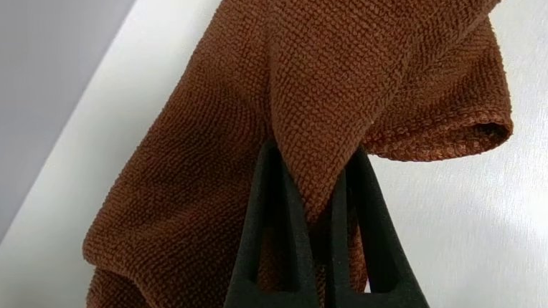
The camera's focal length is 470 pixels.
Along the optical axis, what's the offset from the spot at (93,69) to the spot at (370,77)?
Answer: Just about -0.149 meters.
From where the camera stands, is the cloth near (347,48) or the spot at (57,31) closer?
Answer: It looks like the cloth near (347,48) is nearer.
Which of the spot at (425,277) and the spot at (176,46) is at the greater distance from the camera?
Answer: I'd go with the spot at (176,46).
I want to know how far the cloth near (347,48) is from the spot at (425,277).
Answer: That's roughly 0.137 meters.
